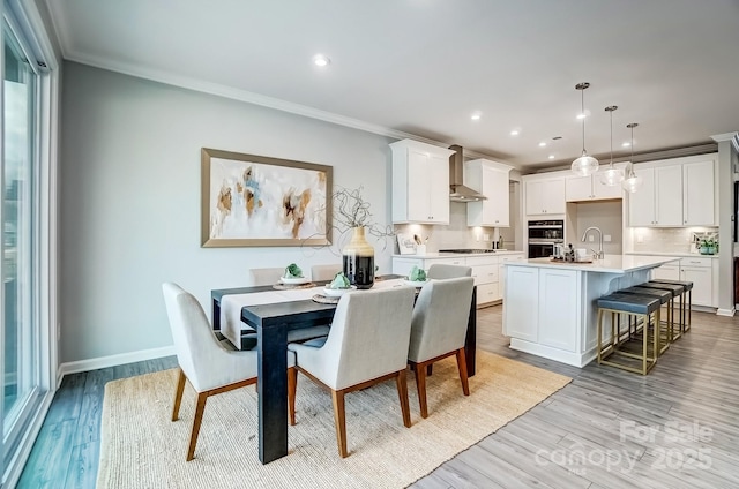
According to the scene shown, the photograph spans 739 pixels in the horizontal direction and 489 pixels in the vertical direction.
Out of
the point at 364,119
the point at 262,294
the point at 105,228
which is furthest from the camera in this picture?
the point at 364,119

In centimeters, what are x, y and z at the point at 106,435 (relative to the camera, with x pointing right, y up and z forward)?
(-151, -110, 205)

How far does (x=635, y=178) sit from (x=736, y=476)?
3599mm

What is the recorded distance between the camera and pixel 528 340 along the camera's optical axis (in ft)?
11.6

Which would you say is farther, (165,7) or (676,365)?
(676,365)

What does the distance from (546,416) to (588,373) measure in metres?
1.01

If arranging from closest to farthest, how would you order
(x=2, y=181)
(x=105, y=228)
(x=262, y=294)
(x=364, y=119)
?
(x=2, y=181) < (x=262, y=294) < (x=105, y=228) < (x=364, y=119)

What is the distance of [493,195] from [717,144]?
3.23 m

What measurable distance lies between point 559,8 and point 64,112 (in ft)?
12.3

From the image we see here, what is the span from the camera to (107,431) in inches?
82.4

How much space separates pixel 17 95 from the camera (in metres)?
2.16

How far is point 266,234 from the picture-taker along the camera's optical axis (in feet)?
12.8

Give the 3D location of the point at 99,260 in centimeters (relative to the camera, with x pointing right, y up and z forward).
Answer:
(-229, -13, 303)

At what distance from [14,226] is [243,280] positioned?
189 centimetres

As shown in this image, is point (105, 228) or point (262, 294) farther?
point (105, 228)

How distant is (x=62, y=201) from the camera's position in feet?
9.46

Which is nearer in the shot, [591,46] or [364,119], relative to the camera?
[591,46]

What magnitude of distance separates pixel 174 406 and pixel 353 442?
3.78 ft

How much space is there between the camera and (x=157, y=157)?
10.7 feet

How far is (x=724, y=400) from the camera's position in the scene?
8.20 feet

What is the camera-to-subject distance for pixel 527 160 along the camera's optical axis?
22.8 feet

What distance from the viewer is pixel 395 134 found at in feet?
16.7

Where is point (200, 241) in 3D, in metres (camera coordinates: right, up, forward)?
(-1.66, 0.03, 3.50)
